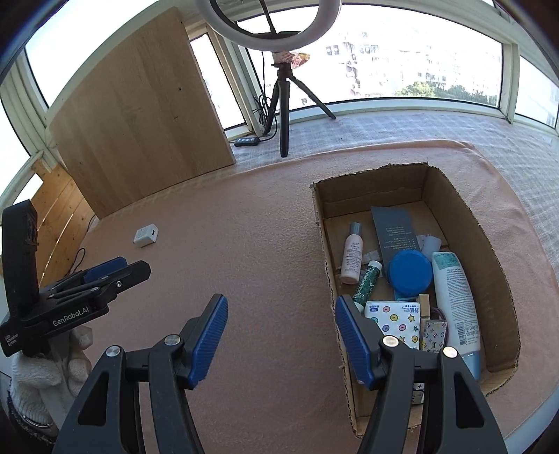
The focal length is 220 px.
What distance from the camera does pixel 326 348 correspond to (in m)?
0.198

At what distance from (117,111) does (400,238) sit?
2.011ft

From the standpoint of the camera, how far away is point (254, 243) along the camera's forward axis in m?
0.301

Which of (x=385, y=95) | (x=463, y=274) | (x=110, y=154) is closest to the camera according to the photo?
(x=463, y=274)

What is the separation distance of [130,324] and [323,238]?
33.1 cm

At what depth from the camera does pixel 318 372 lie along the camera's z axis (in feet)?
0.608

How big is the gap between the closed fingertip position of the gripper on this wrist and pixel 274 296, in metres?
0.121

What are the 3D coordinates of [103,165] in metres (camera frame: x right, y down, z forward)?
(-0.492, -0.215, 0.423)

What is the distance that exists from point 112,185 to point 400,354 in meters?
0.698

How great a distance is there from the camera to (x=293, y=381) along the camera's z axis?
186 mm

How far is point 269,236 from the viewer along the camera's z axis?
300 millimetres

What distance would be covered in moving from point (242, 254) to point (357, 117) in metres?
0.430

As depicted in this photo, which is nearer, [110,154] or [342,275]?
[342,275]

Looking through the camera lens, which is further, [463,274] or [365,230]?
[365,230]

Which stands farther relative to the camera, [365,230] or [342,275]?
[365,230]

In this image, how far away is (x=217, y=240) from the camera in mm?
325

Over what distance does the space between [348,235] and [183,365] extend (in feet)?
0.707

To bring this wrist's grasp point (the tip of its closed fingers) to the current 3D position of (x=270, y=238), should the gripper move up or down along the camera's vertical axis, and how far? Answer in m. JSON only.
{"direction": "up", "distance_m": 0.043}

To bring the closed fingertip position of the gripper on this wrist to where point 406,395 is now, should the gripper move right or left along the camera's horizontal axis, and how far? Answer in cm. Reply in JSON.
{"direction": "right", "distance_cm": 3.6}

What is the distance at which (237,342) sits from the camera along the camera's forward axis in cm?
22.6

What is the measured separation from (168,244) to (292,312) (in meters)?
0.261

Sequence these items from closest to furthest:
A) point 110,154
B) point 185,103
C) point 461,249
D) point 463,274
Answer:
point 463,274 < point 461,249 < point 185,103 < point 110,154

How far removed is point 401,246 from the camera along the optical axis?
0.220m

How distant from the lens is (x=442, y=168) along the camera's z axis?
28.4 centimetres

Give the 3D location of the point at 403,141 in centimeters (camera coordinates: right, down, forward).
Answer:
(24.9, -20.5, 35.2)

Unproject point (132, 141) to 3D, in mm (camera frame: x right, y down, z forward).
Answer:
(-358, -245, 389)

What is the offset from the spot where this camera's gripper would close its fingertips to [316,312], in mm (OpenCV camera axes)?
(38, 39, 94)
